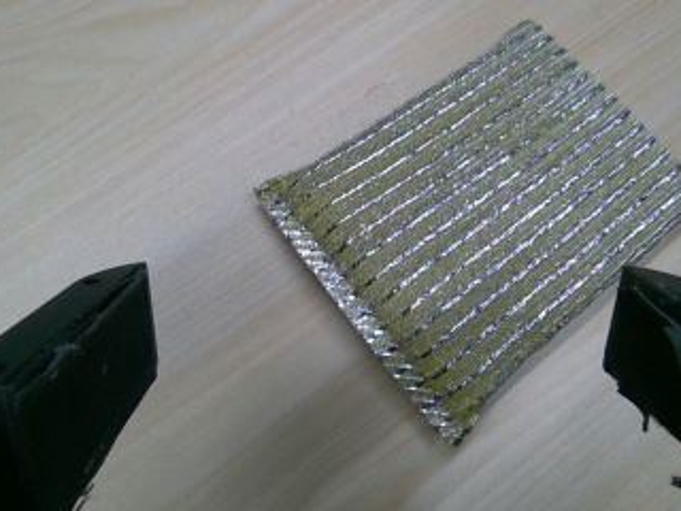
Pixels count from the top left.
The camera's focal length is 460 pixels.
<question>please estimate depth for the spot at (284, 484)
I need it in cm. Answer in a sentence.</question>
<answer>The estimated depth of the spot at (284, 484) from the camera is 13.3 centimetres.</answer>
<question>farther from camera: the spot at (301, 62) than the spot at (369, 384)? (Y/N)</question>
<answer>Y.</answer>
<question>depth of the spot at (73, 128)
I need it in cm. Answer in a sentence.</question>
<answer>The scene depth at the spot at (73, 128) is 16.0 centimetres.</answer>
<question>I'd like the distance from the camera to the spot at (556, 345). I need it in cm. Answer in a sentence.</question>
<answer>The spot at (556, 345) lies at roughly 15.2 centimetres from the camera.</answer>
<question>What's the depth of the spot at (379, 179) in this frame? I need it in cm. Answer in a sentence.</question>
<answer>From where the picture was taken, the spot at (379, 179) is about 16.2 centimetres away.</answer>
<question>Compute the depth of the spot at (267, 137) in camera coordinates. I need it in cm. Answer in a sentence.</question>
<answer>The range from the camera to the spot at (267, 137) is 16.5 centimetres.</answer>
